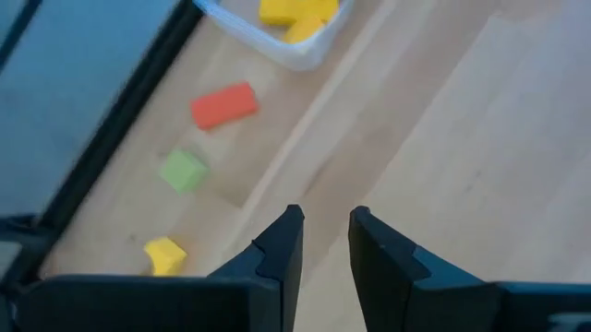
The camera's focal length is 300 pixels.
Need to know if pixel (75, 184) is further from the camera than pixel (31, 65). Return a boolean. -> false
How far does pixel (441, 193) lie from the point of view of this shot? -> 278 millimetres
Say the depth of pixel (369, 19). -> 295 millimetres
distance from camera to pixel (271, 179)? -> 297 millimetres
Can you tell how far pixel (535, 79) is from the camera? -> 275 millimetres
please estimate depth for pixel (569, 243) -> 264 millimetres
